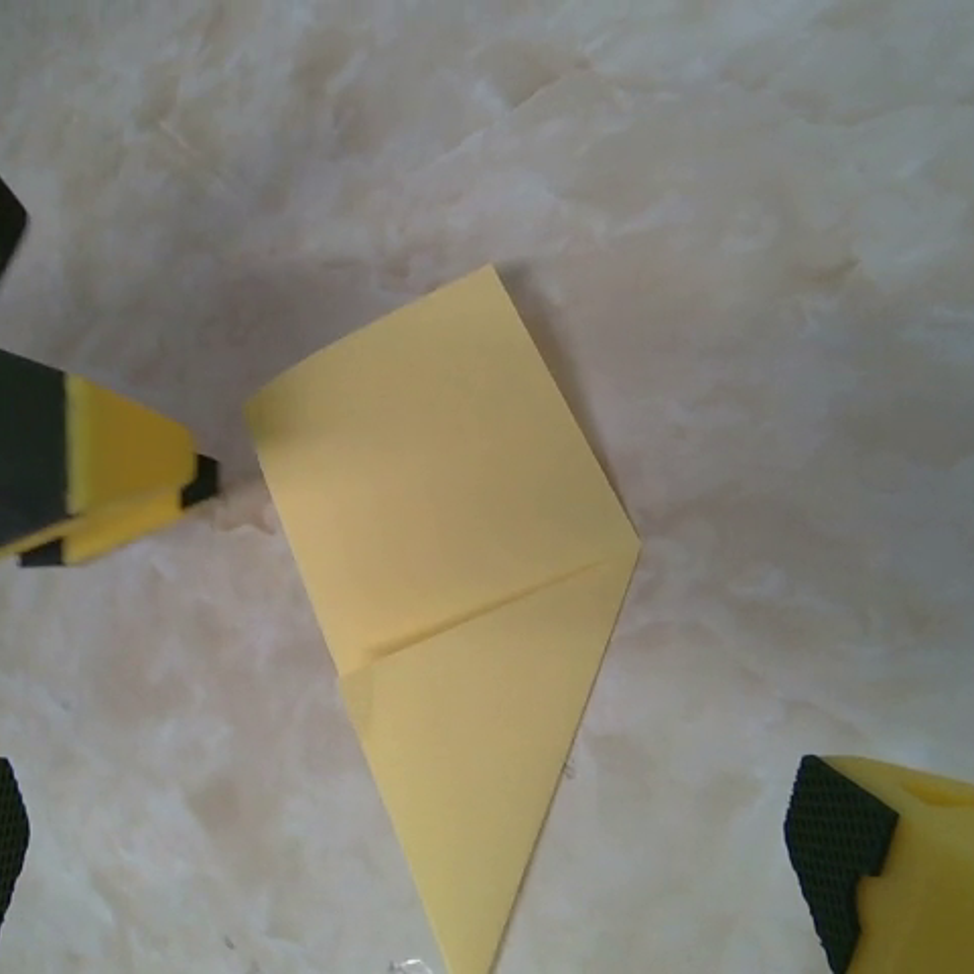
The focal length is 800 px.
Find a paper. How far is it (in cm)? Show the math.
Position in the image: (465, 542)
Edges: (341, 676), (633, 563)
Apparent size = √((633 - 341)² + (676 - 563)²) = 313 px
True size ≈ 9.9 cm
Distance from the camera = focal length × true size / apparent size = 800 × 9.9 / 313 = 25.3 cm
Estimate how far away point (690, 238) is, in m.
0.242
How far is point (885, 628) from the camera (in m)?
0.185
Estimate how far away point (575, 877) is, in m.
0.209
